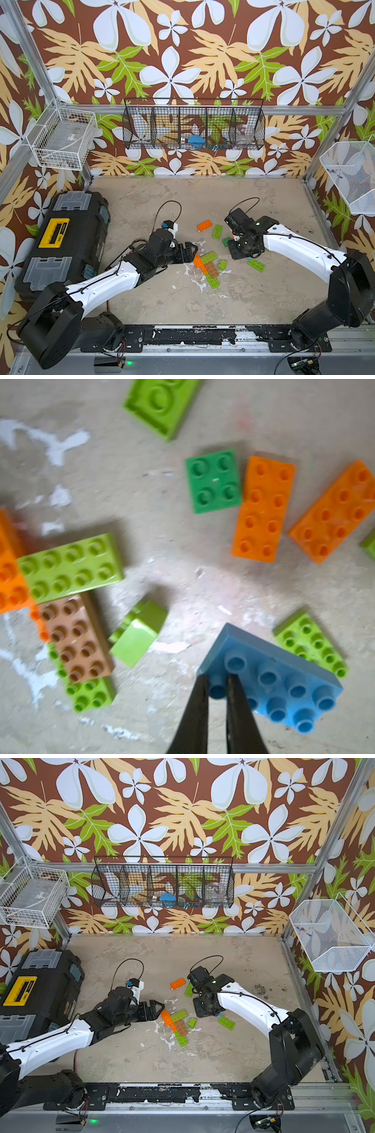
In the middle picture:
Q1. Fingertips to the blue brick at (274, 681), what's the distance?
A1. It's 25 mm.

